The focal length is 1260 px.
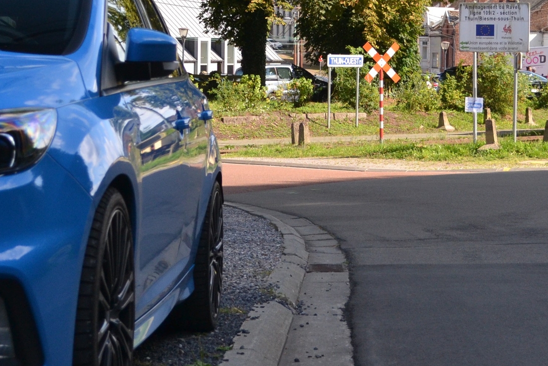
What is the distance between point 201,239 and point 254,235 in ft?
16.7

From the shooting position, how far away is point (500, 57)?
42146 millimetres

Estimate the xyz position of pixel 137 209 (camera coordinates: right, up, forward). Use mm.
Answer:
(-473, -90, 4402)

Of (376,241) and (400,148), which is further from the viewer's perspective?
(400,148)

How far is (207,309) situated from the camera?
6.23 metres

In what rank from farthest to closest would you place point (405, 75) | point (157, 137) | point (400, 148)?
point (405, 75), point (400, 148), point (157, 137)

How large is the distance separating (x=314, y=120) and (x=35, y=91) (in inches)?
1292

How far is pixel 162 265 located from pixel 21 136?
1.60 metres

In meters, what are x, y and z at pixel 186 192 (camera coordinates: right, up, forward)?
(-0.38, -0.04, 5.55)

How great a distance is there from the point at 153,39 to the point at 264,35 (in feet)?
118

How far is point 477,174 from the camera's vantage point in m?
21.4

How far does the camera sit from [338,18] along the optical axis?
132 ft

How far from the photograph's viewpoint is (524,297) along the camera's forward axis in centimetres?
801

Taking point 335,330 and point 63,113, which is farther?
point 335,330

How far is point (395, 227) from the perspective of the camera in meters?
12.8

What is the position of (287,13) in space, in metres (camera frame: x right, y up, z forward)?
(0.43, 5.34, 39.51)

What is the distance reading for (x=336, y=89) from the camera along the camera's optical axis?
130ft

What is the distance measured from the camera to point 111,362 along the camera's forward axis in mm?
4141

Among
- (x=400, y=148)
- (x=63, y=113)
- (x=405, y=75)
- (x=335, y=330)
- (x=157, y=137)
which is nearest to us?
(x=63, y=113)

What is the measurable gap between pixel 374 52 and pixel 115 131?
94.6 feet

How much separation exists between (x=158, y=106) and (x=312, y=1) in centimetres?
3561

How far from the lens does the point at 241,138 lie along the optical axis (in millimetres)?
34189
